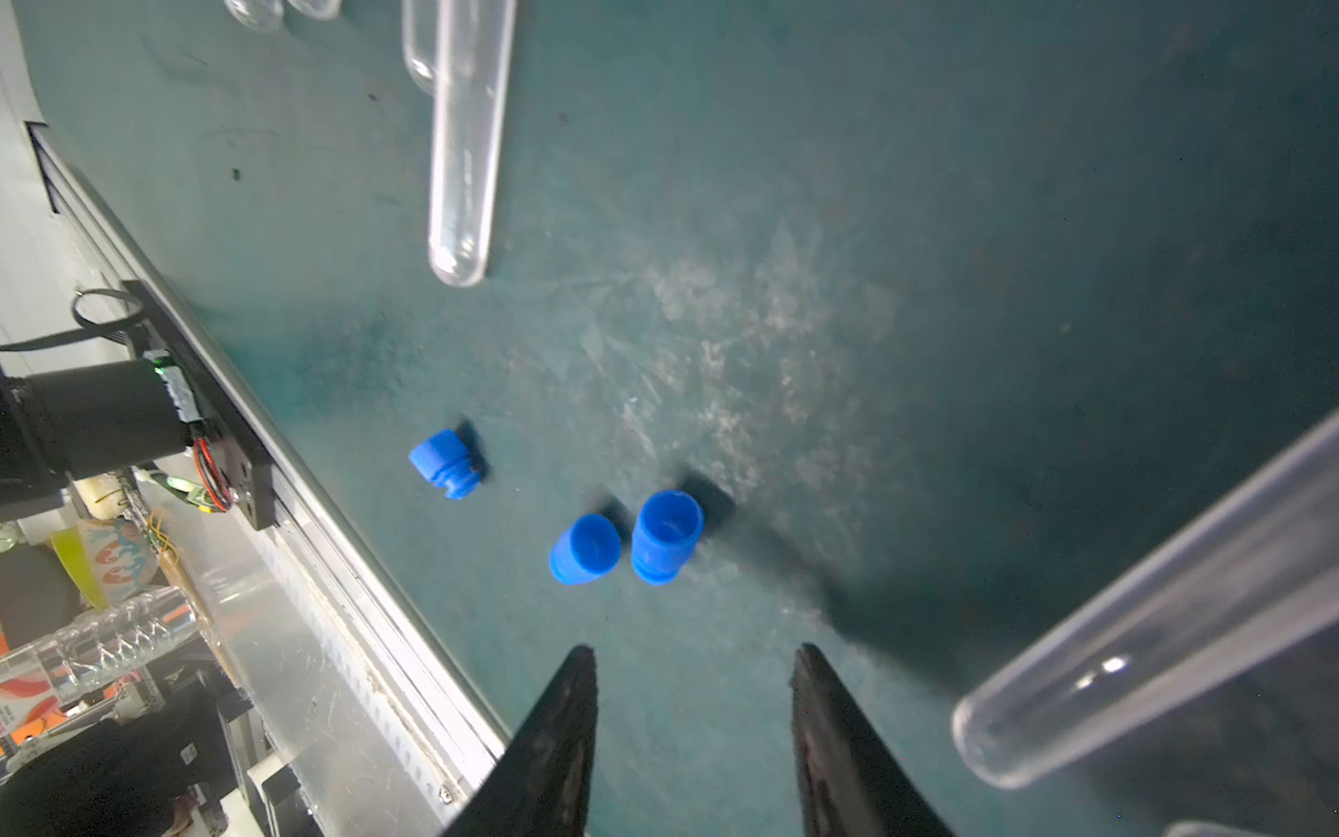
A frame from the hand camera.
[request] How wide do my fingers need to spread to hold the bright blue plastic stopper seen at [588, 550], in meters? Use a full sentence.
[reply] The bright blue plastic stopper seen at [588, 550] is roughly 0.020 m across.
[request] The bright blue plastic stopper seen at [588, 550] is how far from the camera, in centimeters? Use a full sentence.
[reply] The distance from the camera to the bright blue plastic stopper seen at [588, 550] is 12.4 cm.
